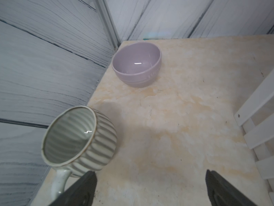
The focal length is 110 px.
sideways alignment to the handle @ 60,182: 10.3 cm left
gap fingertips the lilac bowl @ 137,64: 27.1 cm
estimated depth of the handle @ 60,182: 13.6 cm
